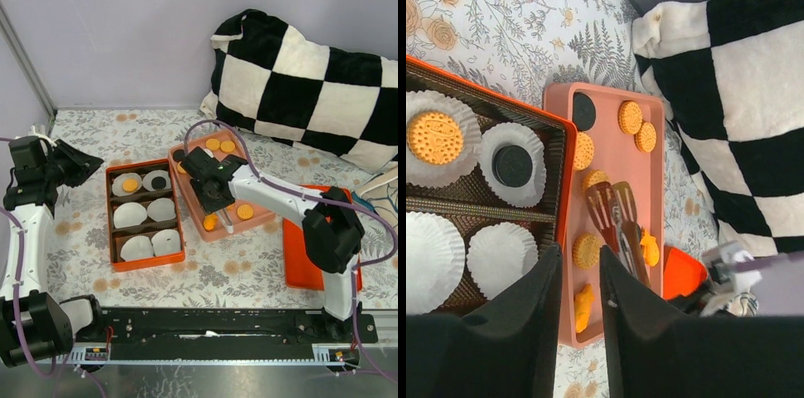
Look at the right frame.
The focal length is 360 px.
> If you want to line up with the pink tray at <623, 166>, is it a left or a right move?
That's right.
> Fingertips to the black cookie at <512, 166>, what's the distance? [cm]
I'd put it at 25.3 centimetres.
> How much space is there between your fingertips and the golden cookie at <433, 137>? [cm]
Something like 22.9 centimetres.
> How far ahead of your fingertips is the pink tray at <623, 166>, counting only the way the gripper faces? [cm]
About 30.5 centimetres.
